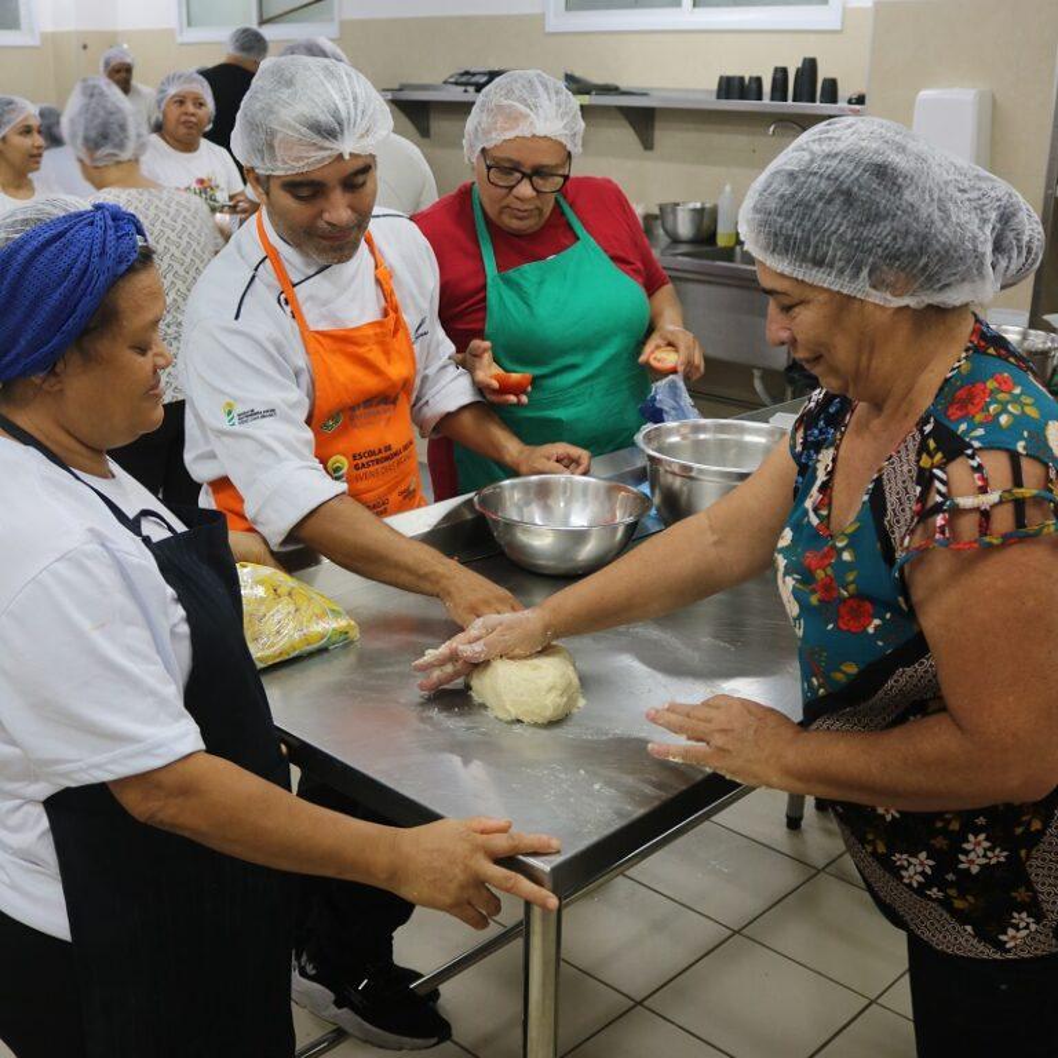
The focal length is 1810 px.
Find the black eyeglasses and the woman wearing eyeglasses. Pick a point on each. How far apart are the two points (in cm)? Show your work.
Black eyeglasses: pixel (520, 175), depth ≈ 331.4 cm
Woman wearing eyeglasses: pixel (547, 281), depth ≈ 344.0 cm
Gap in the image plane ≈ 18.4 cm
Depth gap = 344.0 − 331.4 = 12.6 cm
Total distance = √(gap in the image plane² + depth gap²) = √(18.4² + 12.6²) = 22.3 cm
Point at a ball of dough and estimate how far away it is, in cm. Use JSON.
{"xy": [529, 686], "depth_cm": 242.1}
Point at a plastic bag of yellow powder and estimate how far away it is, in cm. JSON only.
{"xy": [288, 616], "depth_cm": 255.3}
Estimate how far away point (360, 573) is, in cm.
275.2
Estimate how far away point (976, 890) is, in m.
2.227
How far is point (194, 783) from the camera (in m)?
2.099
